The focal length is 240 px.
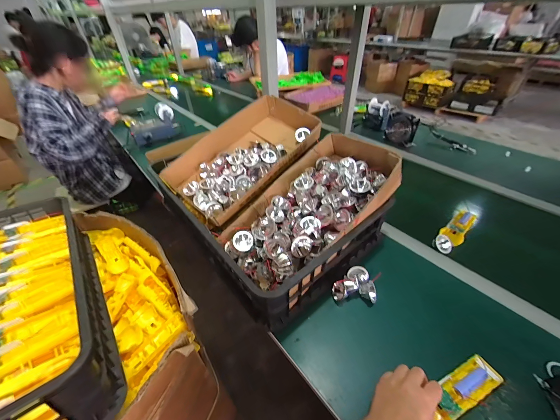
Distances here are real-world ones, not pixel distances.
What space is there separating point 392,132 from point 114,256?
1134 mm

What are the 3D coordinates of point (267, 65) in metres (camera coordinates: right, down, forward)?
(-0.035, -0.436, 0.727)

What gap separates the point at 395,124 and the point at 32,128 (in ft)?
5.03

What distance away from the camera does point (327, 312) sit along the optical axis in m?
0.51

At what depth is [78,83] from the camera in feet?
3.59

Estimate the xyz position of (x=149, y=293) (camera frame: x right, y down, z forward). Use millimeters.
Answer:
(-308, 196, 569)

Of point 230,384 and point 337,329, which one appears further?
point 230,384

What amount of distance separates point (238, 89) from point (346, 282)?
1989 millimetres

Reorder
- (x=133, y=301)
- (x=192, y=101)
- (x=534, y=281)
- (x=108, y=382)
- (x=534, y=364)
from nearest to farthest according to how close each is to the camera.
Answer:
(x=108, y=382) < (x=534, y=364) < (x=133, y=301) < (x=534, y=281) < (x=192, y=101)

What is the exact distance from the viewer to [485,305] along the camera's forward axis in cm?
49.4

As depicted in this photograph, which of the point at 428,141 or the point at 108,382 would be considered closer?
the point at 108,382

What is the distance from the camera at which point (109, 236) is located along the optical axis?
0.72m

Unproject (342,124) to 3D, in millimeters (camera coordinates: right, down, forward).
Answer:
(295, -403, 1134)

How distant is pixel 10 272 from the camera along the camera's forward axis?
46.9 cm

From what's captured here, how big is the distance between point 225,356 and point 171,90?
1781 millimetres

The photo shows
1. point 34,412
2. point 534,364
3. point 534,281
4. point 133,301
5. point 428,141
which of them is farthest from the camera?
point 428,141

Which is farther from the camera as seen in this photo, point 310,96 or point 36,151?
point 310,96

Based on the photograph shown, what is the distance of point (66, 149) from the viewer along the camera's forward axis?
3.386 feet

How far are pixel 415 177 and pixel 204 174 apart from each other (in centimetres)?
83.5

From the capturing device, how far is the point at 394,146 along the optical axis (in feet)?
3.49

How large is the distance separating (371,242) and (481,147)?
2.810ft

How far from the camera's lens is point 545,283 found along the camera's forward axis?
692mm

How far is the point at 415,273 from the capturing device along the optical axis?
593 millimetres
